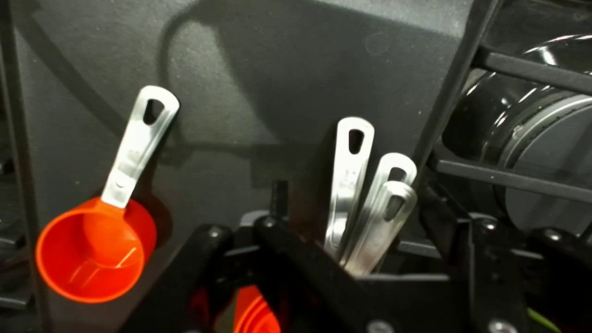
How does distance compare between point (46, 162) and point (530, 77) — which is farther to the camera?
point (46, 162)

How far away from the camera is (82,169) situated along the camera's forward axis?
20.1cm

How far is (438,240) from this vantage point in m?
0.15

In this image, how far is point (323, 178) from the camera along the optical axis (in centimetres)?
20.4

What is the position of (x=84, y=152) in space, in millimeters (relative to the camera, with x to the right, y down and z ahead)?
(-122, -8, 196)

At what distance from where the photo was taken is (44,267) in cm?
17.9

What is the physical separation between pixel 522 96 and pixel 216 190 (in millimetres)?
218

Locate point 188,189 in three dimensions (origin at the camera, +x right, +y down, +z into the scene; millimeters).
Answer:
(-66, 14, 208)

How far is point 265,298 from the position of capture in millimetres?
118

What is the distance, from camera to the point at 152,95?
0.584 feet

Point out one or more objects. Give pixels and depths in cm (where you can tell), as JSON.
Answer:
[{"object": "single red cup", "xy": [93, 251], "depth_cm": 21.3}, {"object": "stacked red cups", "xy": [259, 317]}]

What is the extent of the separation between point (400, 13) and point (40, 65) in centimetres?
18.3

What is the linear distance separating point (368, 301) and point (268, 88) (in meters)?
0.13

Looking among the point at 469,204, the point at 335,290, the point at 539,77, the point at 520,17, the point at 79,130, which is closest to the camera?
the point at 335,290

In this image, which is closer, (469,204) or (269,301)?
(269,301)

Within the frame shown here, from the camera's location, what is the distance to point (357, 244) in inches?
7.24

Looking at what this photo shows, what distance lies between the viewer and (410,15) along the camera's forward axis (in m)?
0.16

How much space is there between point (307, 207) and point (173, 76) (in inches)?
4.26
